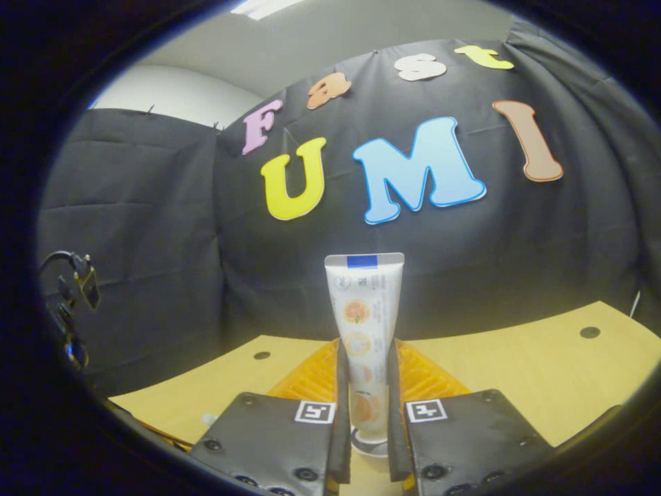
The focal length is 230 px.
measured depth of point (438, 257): 52 cm
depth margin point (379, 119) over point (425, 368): 52 cm
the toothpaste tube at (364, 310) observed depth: 12 cm
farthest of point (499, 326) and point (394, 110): point (394, 110)
